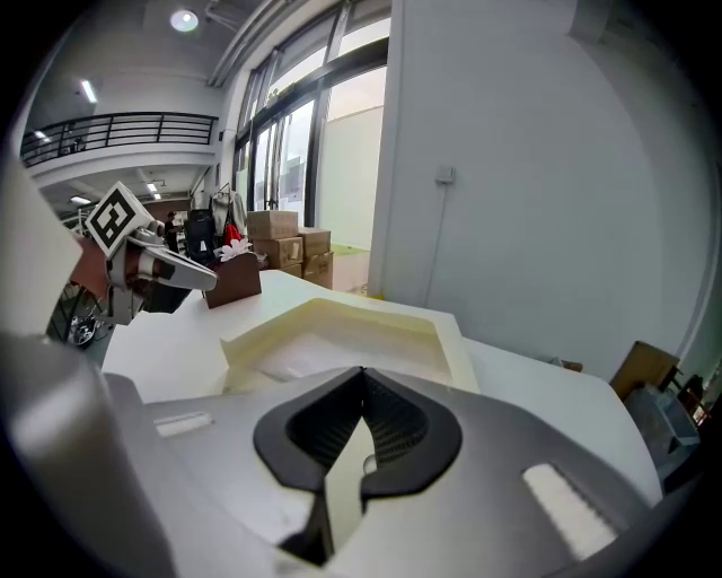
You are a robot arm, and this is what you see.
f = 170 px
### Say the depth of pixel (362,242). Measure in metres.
1.427m.

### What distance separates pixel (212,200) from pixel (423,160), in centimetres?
307.6cm.

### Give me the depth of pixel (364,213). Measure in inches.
53.0in.

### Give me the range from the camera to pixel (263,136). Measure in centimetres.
194.9cm.

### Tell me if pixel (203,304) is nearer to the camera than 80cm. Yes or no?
Yes.

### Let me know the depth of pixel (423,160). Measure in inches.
28.3in.

